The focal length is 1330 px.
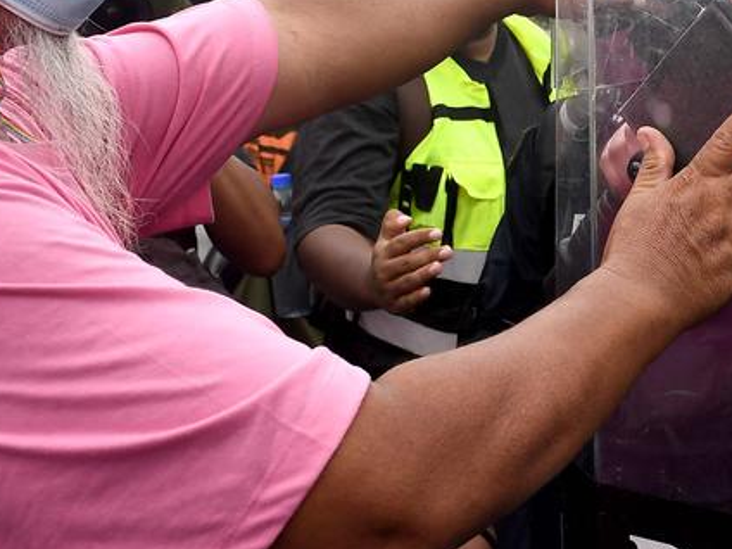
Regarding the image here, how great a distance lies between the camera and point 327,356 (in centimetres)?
117

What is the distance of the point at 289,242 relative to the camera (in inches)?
131

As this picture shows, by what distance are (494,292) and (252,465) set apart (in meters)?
1.24

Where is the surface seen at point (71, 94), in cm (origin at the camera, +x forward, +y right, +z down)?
(157, -33, -21)

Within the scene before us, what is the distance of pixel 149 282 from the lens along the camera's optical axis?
116 centimetres

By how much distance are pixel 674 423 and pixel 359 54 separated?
733 millimetres

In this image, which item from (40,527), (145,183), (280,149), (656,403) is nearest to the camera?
(40,527)

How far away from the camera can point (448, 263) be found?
271cm

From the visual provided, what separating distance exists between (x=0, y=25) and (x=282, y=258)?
1.47m

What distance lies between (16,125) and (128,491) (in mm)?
552

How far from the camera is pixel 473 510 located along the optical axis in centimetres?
119

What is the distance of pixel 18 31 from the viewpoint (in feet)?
4.91

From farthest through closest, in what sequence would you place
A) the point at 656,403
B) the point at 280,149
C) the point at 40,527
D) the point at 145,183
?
the point at 280,149
the point at 145,183
the point at 656,403
the point at 40,527

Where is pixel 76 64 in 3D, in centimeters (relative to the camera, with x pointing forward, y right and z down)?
(160, -33, -25)

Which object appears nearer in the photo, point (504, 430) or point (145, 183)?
point (504, 430)

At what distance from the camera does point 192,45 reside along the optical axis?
1.81 meters

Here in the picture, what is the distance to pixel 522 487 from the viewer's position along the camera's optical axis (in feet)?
3.96

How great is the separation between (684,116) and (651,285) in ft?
0.61

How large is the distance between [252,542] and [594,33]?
663 millimetres

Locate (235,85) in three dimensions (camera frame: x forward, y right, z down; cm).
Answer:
(181, -17, -25)

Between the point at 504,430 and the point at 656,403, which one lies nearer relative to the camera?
the point at 504,430

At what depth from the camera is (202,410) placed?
1111 mm
